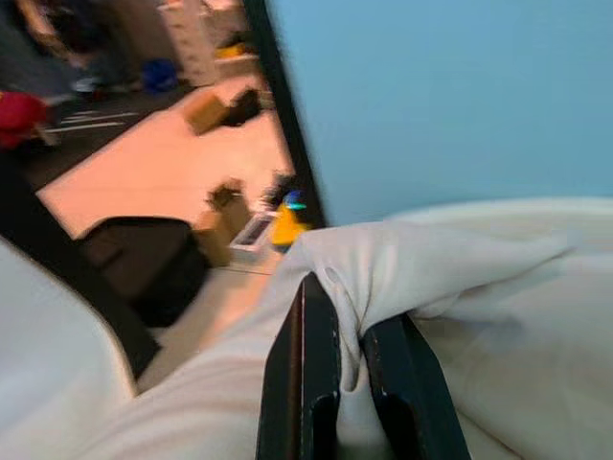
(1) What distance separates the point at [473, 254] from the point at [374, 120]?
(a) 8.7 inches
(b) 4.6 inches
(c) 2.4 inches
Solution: a
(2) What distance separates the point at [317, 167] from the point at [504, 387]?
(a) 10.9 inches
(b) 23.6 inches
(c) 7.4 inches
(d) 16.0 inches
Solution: a
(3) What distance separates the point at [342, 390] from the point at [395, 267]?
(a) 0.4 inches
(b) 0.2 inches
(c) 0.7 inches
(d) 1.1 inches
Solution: d
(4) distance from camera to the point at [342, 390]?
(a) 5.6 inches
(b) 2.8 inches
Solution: b
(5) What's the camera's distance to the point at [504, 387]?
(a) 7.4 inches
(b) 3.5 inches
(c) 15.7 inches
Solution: b
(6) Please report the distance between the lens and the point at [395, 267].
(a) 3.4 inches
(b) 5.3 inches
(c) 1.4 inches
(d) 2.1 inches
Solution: a
